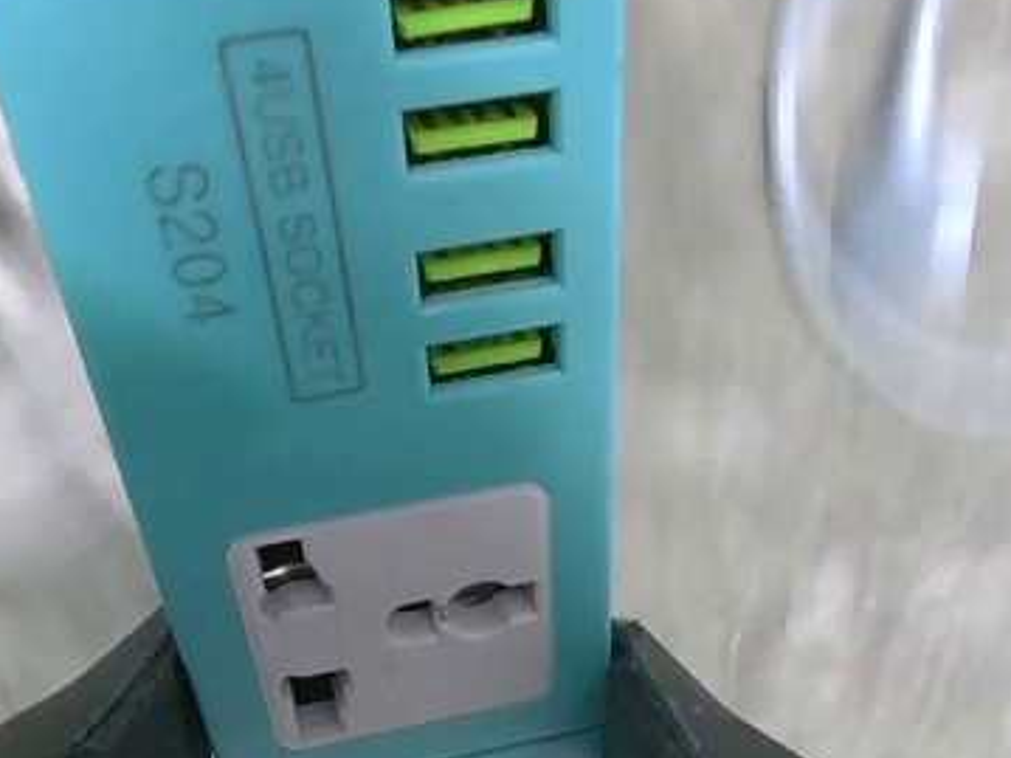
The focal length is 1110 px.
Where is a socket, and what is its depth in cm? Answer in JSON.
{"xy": [398, 618], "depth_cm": 12.6}
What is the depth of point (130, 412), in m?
0.100
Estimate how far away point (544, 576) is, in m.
0.123
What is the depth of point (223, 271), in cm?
9.3
